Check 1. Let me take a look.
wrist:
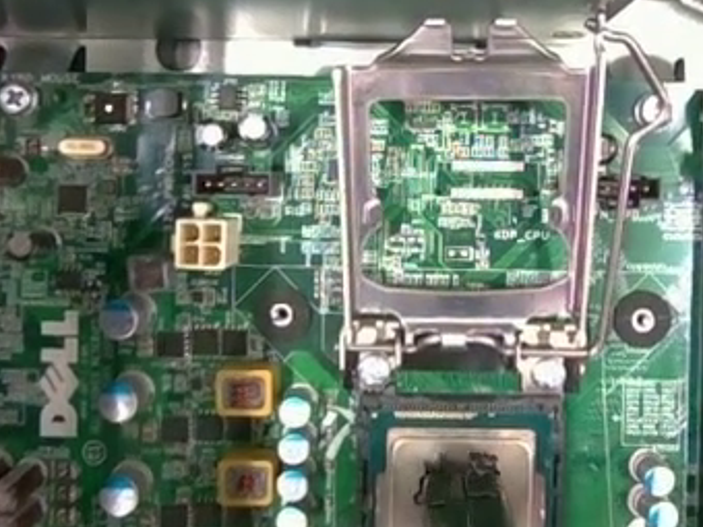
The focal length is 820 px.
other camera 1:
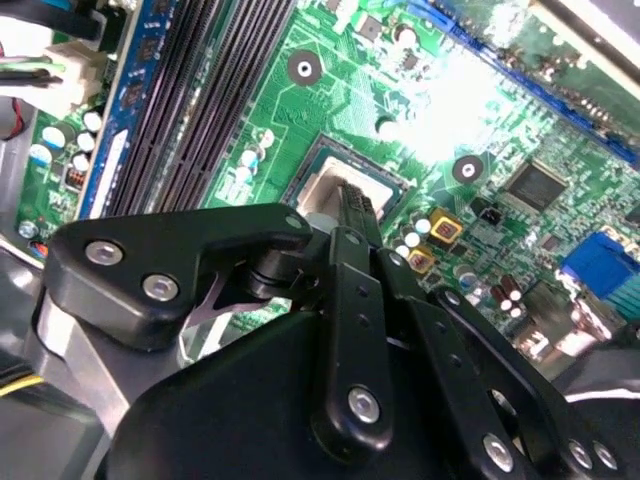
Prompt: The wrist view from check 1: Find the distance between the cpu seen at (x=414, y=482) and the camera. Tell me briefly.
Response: About 16.9 centimetres.

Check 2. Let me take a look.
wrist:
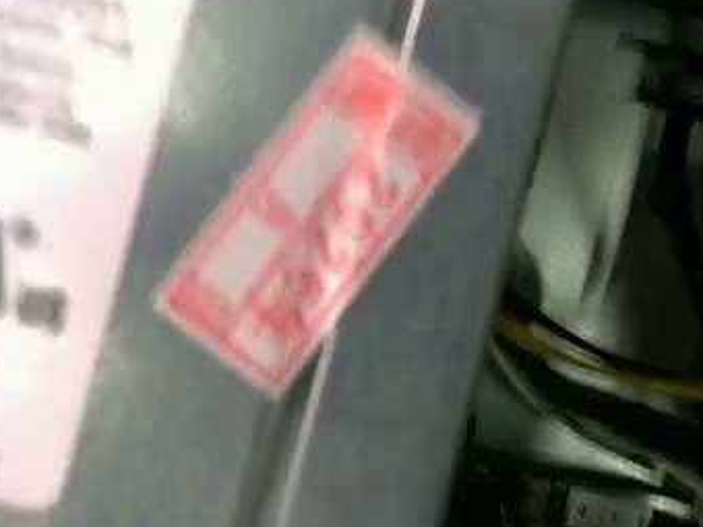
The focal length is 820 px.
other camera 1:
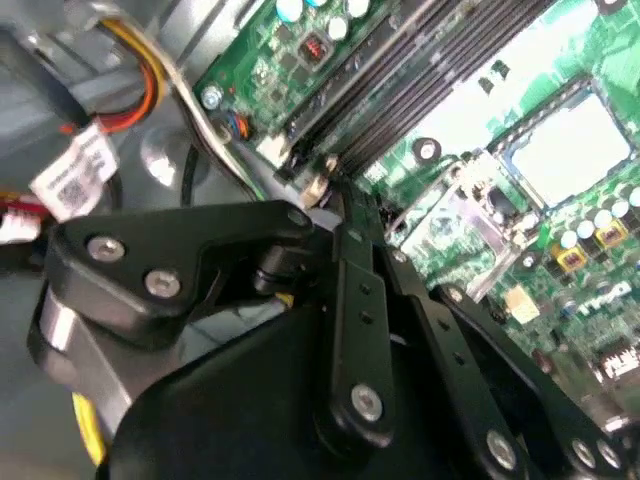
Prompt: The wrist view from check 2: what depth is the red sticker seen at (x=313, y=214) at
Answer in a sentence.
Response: I'd estimate 3.6 centimetres.

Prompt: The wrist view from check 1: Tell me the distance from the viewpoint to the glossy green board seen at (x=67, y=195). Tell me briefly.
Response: About 17.5 centimetres from the camera.

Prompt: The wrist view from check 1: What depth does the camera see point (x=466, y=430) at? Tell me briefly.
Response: Estimated at 16.9 centimetres.

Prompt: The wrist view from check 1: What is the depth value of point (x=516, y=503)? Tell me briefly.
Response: Approximately 16.8 centimetres.

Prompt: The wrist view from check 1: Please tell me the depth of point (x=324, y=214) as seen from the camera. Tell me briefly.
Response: 17.2 centimetres.

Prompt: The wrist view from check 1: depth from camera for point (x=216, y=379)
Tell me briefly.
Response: Maybe 16.8 centimetres.

